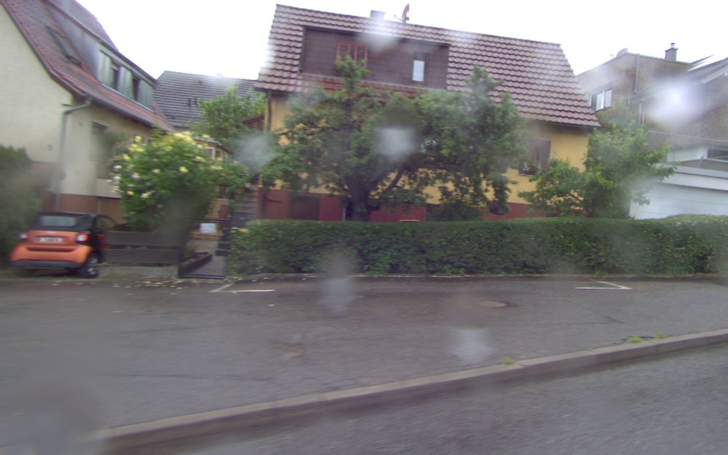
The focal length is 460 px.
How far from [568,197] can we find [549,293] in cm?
524

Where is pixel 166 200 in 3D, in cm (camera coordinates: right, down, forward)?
(-426, -57, 1022)

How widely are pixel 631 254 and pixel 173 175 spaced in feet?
35.0

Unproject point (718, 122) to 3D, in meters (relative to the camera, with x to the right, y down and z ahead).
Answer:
(15.55, -4.41, 19.54)

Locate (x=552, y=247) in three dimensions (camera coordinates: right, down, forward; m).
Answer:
(4.48, 0.45, 10.79)

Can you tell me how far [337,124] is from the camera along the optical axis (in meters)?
10.2

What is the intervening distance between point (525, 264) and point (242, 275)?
658 cm

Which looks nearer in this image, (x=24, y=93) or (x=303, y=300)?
(x=303, y=300)

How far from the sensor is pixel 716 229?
1082 cm

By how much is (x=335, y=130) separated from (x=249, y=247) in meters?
3.37

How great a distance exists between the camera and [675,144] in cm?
2072

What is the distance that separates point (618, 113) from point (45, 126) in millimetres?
17475

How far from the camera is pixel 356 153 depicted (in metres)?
10.1

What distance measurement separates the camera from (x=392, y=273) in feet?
34.4

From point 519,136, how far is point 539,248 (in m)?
2.79

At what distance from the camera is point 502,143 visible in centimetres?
851

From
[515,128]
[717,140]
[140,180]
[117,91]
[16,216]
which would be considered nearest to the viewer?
[515,128]

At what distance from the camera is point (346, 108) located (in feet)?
34.3

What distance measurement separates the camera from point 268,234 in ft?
34.1

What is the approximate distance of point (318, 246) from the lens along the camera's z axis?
10602mm

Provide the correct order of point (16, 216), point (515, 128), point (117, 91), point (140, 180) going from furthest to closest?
1. point (117, 91)
2. point (16, 216)
3. point (140, 180)
4. point (515, 128)

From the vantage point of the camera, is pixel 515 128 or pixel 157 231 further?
pixel 157 231

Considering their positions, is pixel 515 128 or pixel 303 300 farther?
pixel 303 300
